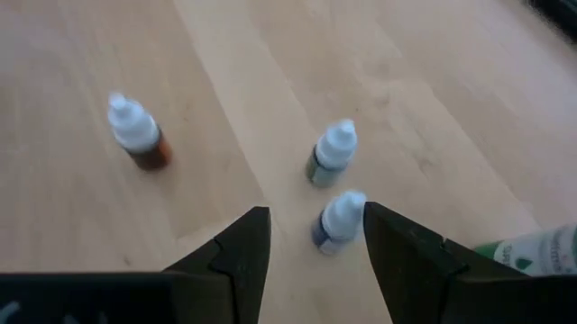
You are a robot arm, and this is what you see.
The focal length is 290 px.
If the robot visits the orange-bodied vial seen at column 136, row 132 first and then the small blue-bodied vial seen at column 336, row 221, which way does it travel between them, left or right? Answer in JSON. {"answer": "right"}
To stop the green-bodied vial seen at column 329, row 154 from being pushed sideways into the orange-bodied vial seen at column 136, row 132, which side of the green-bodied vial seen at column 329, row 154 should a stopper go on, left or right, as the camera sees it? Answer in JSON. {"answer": "left"}
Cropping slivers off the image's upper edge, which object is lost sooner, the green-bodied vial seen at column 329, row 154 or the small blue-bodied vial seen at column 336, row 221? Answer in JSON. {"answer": "the green-bodied vial"}
